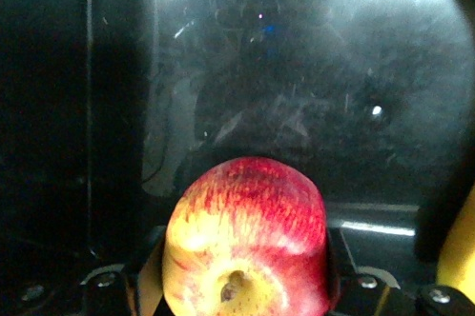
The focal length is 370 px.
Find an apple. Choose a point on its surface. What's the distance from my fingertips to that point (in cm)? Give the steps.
Where the fingertips would meet: pixel (246, 256), depth ≈ 16.4 cm
Apple: pixel (244, 251), depth ≈ 12.9 cm
Forward = object depth − fingertip depth = 12.9 − 16.4 = -3.5 cm
Right of the fingertips ≈ 0.1 cm
Down from the fingertips ≈ -1.5 cm
Distance = √(forward² + right² + down²) = √((-3.5)² + 0.1² + (-1.5)²) = 3.8 cm
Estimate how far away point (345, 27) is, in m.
0.180
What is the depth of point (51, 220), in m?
0.182
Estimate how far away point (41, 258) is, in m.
0.178
